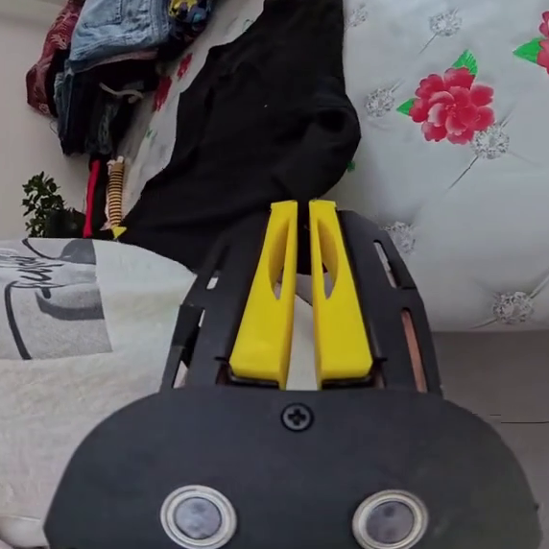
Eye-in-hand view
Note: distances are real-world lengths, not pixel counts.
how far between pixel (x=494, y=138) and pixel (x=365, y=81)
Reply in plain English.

Best guess: 0.158 m.

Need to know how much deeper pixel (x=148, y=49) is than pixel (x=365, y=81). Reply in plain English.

Roughly 0.337 m.

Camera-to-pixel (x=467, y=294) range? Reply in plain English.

That's 0.198 m.

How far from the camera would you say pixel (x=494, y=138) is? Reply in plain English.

Close to 0.160 m.

